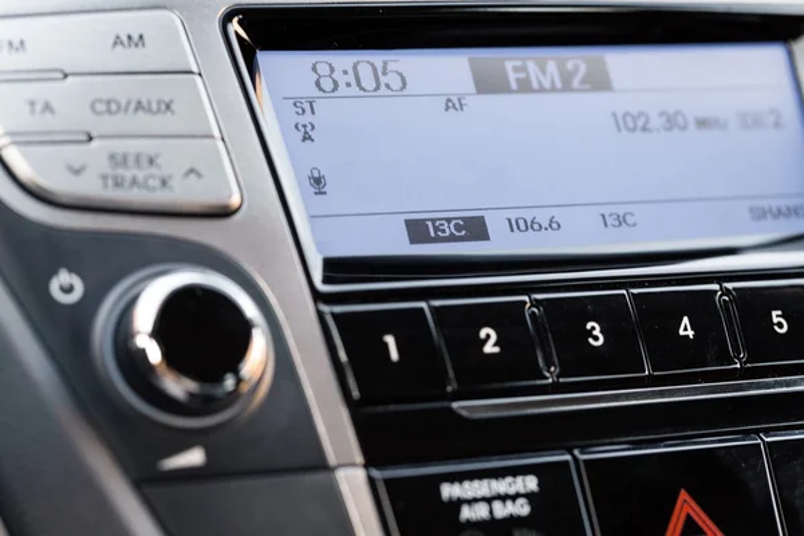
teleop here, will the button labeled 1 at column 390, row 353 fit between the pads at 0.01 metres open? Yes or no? No.
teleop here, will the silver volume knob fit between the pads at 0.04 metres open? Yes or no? Yes.
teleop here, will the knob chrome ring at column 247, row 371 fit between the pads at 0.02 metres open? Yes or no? No.
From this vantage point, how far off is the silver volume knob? 0.279 metres.
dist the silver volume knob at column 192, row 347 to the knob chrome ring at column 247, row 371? 0.011 metres.
